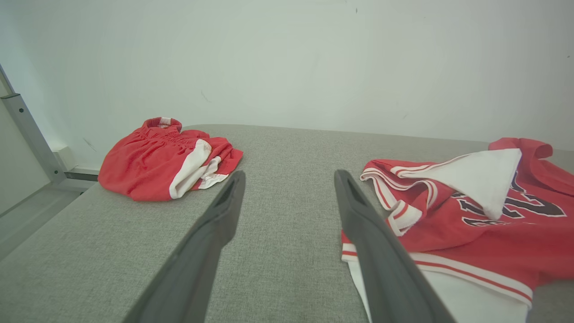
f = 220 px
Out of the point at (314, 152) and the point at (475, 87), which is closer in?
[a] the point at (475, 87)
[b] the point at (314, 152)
[b]
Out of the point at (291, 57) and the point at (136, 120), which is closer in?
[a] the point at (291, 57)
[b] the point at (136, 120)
[a]
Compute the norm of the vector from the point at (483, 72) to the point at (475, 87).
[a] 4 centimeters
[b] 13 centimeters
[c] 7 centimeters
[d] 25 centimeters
[a]
